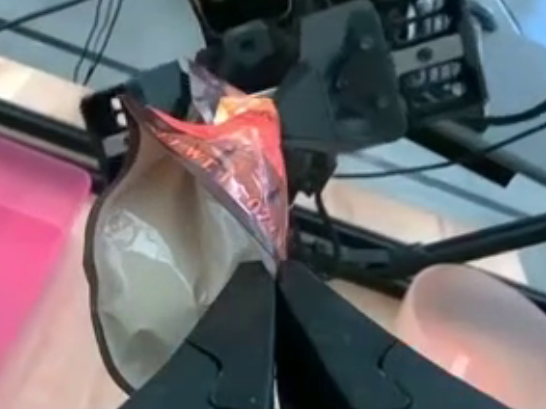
Q: What's the camera's distance to the packet at column 174, row 242?
A: That's 12.1 cm.
Q: What distance is the spot at pixel column 276, row 137 from the camera at?
A: Looks like 13.4 cm.
Q: Tell which is farther away: the spot at pixel column 481, row 355 or the spot at pixel column 496, row 56.
A: The spot at pixel column 496, row 56 sits farther back.
Q: Find the depth of the spot at pixel column 24, row 56.
A: I'd estimate 223.7 cm.
Q: What depth would a depth sensor at the camera report for the spot at pixel column 76, row 203?
A: Its depth is about 54.7 cm.
Q: Depth to the spot at pixel column 328, row 35, please.
A: 24.8 cm.
Q: Camera-to-spot at pixel column 87, row 107 range?
A: Its depth is about 30.4 cm.
Q: Any idea how far the spot at pixel column 328, row 35 is from the packet at column 174, row 242?
A: 15.3 cm or so.
